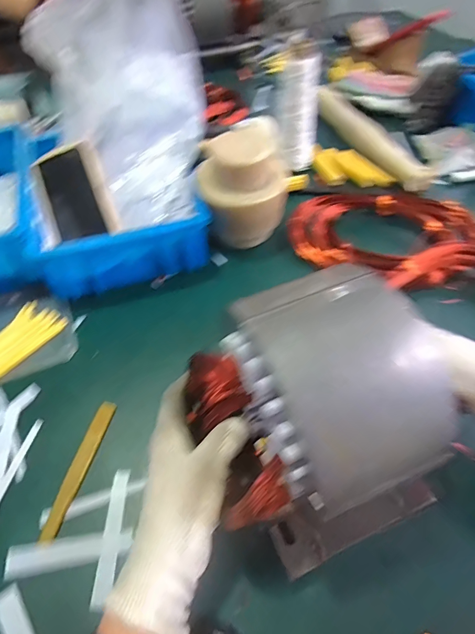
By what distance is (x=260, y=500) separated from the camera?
0.229 metres

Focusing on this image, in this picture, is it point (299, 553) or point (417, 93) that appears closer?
point (299, 553)

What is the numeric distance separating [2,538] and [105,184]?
378 mm

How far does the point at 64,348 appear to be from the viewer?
1.405 feet

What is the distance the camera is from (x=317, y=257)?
49.7 cm

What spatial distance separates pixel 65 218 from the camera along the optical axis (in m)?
0.458

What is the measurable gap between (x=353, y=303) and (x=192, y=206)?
0.912ft

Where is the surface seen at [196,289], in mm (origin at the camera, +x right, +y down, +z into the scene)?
(-53, -36, 498)

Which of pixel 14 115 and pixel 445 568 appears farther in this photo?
pixel 14 115

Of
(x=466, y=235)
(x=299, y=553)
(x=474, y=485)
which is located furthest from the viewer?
(x=466, y=235)

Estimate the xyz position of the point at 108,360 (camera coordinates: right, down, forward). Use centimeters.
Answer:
(-15.0, 5.1, 44.2)

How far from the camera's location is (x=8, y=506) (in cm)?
33.2

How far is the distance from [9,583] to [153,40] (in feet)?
1.824

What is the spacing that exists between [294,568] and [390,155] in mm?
600

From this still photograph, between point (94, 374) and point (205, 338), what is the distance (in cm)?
14.1

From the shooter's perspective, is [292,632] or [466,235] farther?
[466,235]

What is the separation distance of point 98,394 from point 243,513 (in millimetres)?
254

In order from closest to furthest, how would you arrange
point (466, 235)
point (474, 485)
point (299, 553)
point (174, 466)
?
point (174, 466) → point (299, 553) → point (474, 485) → point (466, 235)

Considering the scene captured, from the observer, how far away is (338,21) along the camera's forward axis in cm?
107.2

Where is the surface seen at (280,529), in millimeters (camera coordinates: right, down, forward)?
(33, 164, 294)

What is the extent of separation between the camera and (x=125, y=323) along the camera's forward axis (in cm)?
46.2

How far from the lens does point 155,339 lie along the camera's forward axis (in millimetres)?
473

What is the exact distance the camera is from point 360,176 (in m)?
0.603
